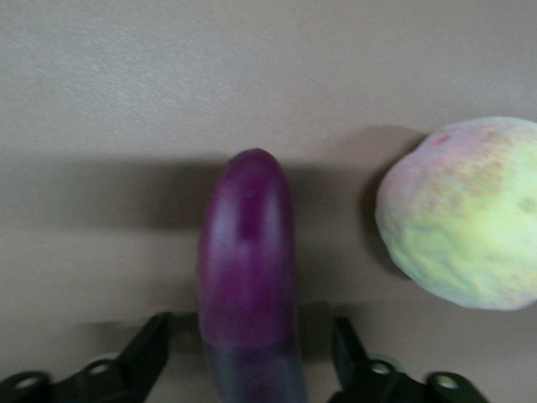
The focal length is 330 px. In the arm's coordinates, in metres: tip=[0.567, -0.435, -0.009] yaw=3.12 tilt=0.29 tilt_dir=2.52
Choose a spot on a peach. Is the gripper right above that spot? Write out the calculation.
Peach: pixel (461, 214)
Going straight down, the gripper lands at: (250, 328)
Gap right in the picture ≈ 0.065 m
Gap up in the picture ≈ 0.069 m
Picture right, in the arm's axes = (cos(yaw), sin(yaw)) = (cos(3.12), sin(3.12)) = (-1.000, 0.022)
Picture up, in the arm's axes = (-sin(yaw), cos(yaw)) = (-0.022, -1.000)
Move = gap right * picture right + gap up * picture up = 0.065 * (-1.000, 0.022) + 0.069 * (-0.022, -1.000) = (-0.067, -0.068) m
Target = tip + move = (0.567, -0.435) + (-0.067, -0.068) = (0.500, -0.503) m
Length of the move = sqrt((-0.067)^2 + (-0.068)^2) = 0.095 m
Lined up (within 0.02 m)? 0.095 >= 0.02, so no
